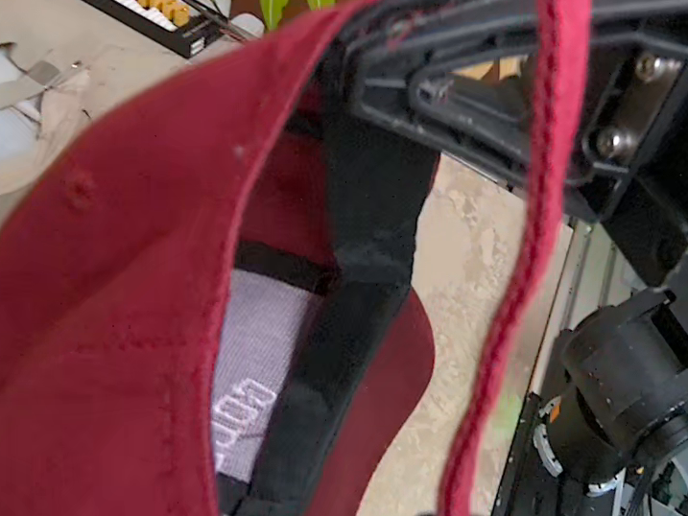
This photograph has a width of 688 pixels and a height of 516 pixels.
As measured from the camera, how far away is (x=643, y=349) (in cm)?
37.5

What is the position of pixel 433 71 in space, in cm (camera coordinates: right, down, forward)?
(1.9, -3.6, 13.0)

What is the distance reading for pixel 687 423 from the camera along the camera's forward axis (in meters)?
0.365

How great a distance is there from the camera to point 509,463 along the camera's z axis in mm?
466

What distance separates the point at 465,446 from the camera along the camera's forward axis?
0.265ft

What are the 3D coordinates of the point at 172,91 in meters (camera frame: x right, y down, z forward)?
(-0.032, -0.030, 0.129)

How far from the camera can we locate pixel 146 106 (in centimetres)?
13.1

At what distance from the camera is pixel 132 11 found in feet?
2.170

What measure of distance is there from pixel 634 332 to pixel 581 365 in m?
0.040

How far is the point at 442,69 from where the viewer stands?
130mm

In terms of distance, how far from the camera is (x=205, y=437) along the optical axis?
0.336 ft

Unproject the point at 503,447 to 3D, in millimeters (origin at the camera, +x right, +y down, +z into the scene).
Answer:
(120, 130, 478)

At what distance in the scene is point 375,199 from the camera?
164 millimetres

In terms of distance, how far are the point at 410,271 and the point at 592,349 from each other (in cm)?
25.5
